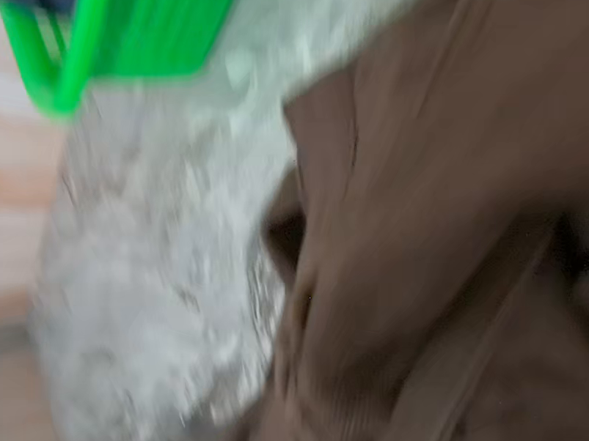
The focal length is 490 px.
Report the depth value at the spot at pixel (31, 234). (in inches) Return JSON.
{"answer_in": 30.5}
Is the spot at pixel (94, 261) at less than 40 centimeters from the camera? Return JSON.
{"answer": false}
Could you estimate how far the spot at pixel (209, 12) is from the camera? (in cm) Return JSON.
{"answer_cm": 34.7}
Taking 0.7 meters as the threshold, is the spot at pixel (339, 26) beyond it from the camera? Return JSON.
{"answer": false}
